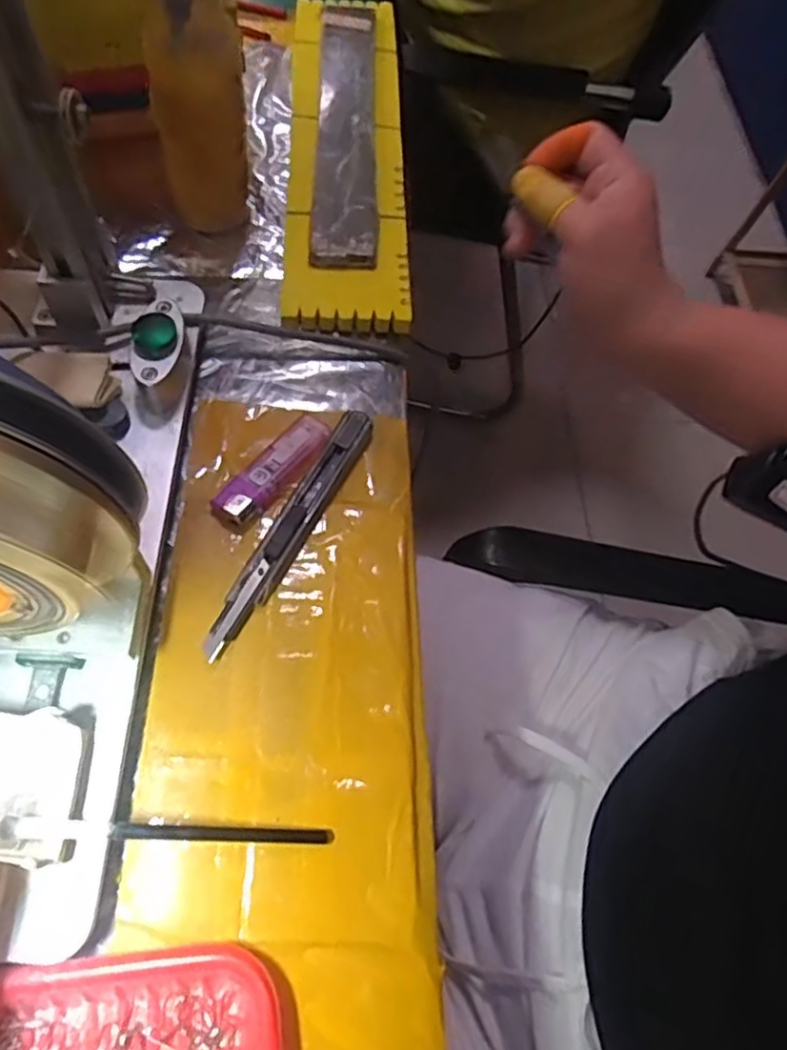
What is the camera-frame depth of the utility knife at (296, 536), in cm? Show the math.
Edges: (365, 413), (207, 660)
Actual span parallel to the image plane ≈ 15.4 cm
Span in pixels = √((365 − 207)² + (660 − 413)²) = 293 px
Focal length ≈ 670 px
Distance from the camera = focal length × actual span / span in pixels = 670 × 15.4 / 293 = 35.2 cm
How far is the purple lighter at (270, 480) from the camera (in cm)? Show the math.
Edges: (219, 521), (326, 424)
Actual span parallel to the image plane ≈ 7.9 cm
Span in pixels = √((326 − 219)² + (521 − 424)²) = 144 px
Distance from the camera = focal length × actual span / span in pixels = 670 × 7.9 / 144 = 36.8 cm
